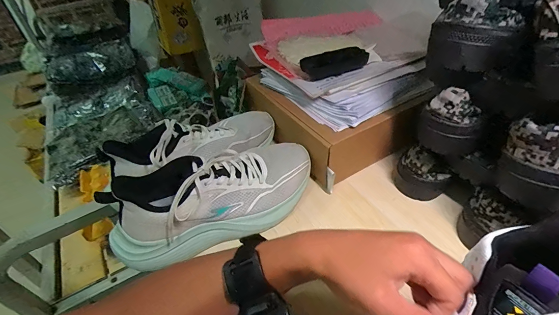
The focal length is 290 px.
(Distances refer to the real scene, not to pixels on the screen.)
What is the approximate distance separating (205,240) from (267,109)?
258 mm

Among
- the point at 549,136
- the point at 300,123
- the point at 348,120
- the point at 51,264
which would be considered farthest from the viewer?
the point at 51,264

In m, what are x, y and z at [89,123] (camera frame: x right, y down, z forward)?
(-0.714, -0.128, 1.106)

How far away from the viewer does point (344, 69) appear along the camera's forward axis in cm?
49.5

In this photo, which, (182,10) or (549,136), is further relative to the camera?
(182,10)

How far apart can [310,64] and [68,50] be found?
5.118 ft

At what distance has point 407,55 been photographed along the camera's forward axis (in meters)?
0.52

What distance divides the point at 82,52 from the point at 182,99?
663 millimetres

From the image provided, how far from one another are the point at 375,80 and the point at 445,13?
0.570ft

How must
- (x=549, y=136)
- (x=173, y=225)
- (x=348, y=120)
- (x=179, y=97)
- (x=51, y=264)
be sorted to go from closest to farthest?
(x=549, y=136) → (x=173, y=225) → (x=348, y=120) → (x=51, y=264) → (x=179, y=97)

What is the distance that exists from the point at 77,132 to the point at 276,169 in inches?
40.93

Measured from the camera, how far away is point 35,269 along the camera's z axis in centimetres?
72.4

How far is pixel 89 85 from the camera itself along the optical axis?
1.41m

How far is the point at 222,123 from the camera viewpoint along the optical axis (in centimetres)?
53.0

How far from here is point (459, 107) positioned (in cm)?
32.5

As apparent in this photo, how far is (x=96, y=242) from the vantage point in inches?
29.61

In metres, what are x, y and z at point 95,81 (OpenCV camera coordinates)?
(-0.889, -0.366, 1.423)

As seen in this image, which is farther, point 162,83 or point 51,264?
point 162,83

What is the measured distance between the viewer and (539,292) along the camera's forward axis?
220 mm

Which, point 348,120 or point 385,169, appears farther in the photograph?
point 385,169

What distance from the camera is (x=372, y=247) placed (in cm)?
23.6

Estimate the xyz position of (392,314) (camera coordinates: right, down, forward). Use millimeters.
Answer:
(80, 110, 207)

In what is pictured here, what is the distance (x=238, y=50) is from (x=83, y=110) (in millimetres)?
771
